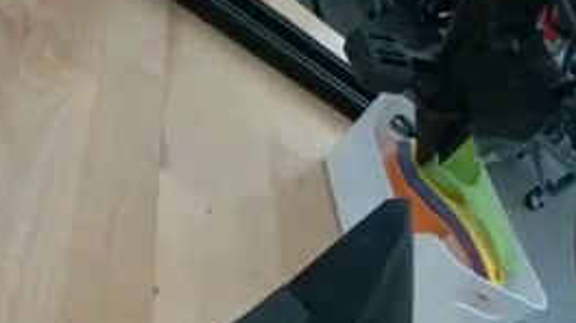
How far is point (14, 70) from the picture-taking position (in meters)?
0.409

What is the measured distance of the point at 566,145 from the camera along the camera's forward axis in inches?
155.88

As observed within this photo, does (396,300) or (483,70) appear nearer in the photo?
(396,300)

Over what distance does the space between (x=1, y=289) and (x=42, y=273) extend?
2.1 centimetres

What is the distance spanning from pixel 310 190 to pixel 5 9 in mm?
239

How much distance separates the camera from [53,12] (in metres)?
0.468

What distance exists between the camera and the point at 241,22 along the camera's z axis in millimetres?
613

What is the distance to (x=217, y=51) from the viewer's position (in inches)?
23.20

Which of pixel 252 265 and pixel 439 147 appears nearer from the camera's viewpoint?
pixel 252 265

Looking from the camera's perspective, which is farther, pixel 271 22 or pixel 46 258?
pixel 271 22

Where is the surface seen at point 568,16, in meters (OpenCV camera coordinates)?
(0.164, -0.085, 0.390)

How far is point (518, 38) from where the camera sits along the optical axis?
43.1cm

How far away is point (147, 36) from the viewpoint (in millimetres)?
530

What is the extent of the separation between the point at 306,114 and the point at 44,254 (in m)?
0.326

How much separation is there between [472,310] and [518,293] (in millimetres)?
49

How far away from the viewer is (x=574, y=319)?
131.54 inches

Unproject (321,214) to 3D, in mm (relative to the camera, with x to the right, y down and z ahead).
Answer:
(27, 40, 540)
